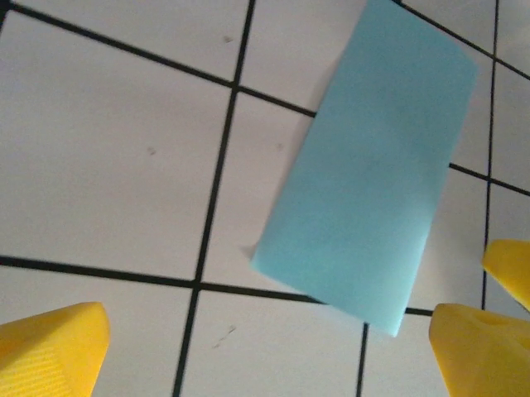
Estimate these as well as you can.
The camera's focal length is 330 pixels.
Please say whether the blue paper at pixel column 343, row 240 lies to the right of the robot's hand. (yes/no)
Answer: yes
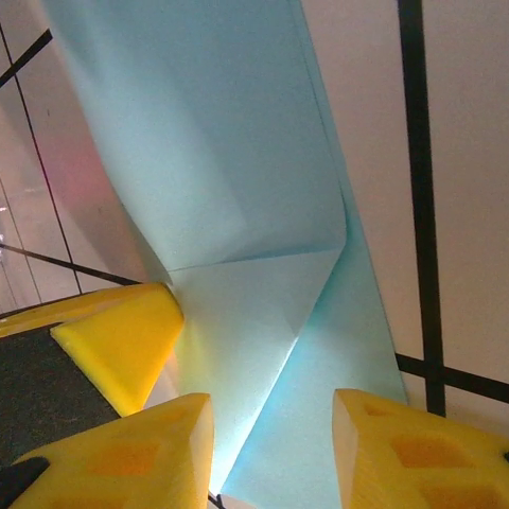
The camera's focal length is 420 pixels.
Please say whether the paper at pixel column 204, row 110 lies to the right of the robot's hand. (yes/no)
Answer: no
